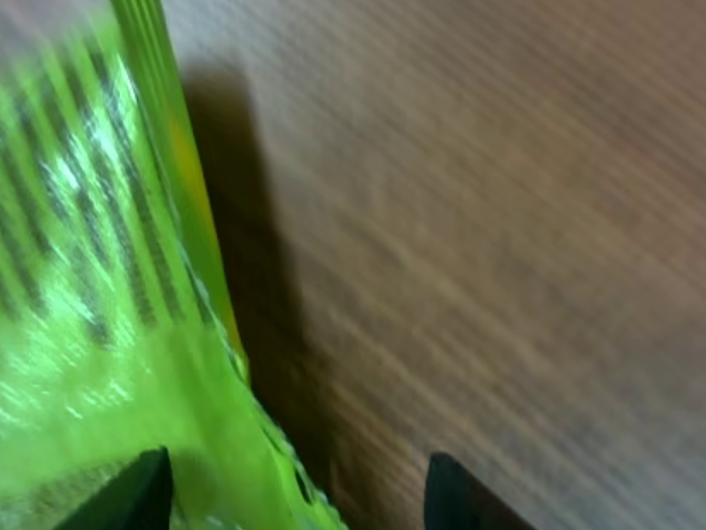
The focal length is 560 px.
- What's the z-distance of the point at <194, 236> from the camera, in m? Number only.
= 0.106
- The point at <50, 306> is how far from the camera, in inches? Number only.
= 4.3
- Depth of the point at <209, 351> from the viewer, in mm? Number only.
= 107
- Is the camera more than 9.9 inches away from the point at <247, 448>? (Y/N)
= N.
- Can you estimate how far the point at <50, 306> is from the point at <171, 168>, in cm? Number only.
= 4.0
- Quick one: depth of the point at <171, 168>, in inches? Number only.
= 4.2
